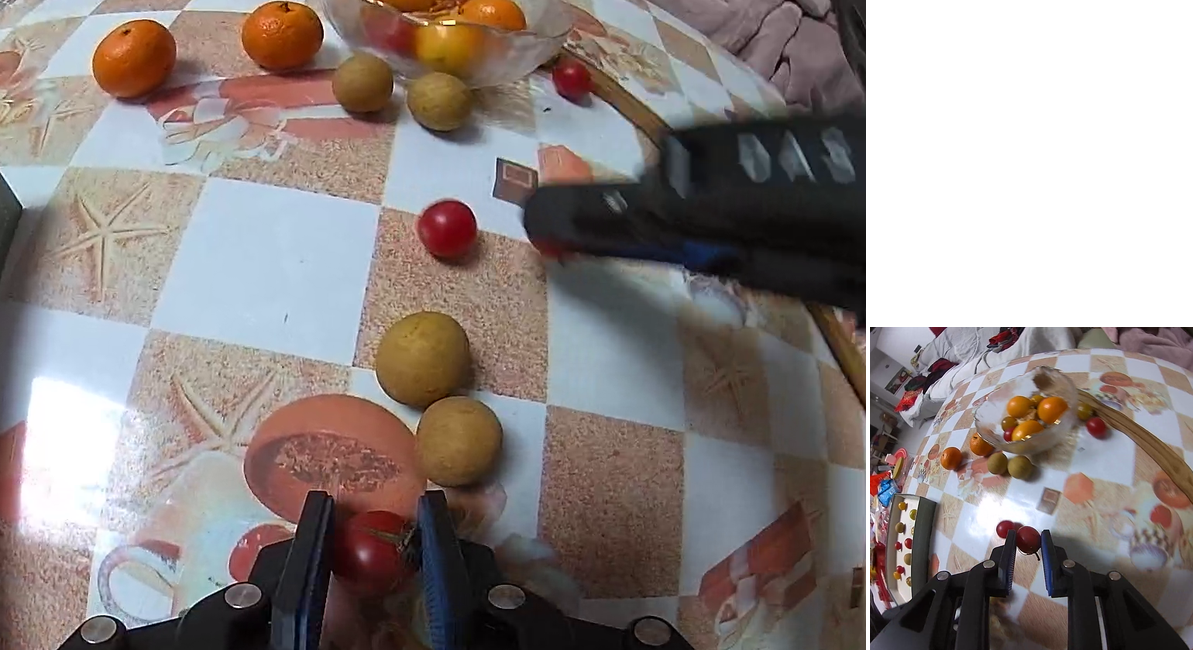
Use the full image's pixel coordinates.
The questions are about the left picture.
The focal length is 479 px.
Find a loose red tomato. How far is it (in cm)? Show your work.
Location: (448, 230)
Opposite edges: (431, 204), (465, 254)
Size in pixels = √((465 − 431)² + (254 − 204)²) = 60 px
Real size ≈ 2.0 cm
Distance from the camera = focal length × real size ÷ size in pixels = 479 × 2.0 ÷ 60 = 16.0 cm
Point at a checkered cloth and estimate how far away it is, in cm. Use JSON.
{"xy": [287, 264], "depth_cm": 15.3}
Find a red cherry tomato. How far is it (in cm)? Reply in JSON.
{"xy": [370, 553], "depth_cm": 10.7}
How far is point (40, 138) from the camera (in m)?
0.154
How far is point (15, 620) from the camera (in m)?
0.103
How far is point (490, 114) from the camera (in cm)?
19.3
